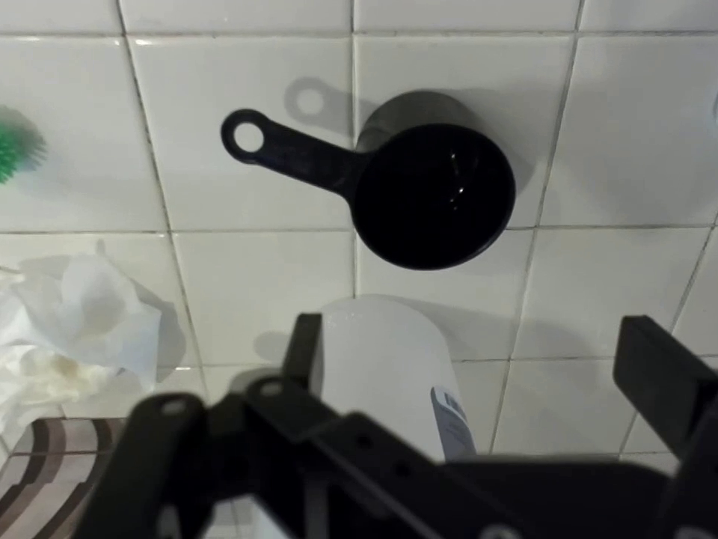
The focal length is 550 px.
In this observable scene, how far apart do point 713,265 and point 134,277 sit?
371mm

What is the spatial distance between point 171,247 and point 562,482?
291 millimetres

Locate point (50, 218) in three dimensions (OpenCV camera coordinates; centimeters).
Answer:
(-18.0, -3.0, 32.3)

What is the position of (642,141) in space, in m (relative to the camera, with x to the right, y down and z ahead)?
(0.158, -0.072, 0.303)

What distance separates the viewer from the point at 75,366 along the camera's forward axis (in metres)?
0.35

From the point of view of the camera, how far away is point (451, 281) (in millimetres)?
355

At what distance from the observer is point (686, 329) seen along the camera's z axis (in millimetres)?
382

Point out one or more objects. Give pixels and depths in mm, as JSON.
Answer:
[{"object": "black measuring cup", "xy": [431, 198], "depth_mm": 307}, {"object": "translucent white pitcher", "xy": [379, 359], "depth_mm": 318}]

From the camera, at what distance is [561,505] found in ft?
0.28

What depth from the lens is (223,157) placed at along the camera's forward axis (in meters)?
0.30

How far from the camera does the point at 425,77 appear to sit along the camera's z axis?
283mm

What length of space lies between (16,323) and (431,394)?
0.763ft

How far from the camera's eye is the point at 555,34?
27.2 cm

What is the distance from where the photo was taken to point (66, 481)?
0.38m

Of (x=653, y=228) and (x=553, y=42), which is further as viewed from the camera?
(x=653, y=228)

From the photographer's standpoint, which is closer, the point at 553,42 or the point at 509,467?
the point at 509,467

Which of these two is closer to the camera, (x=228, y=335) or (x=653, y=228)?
(x=653, y=228)

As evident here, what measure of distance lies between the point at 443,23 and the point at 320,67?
0.06 meters
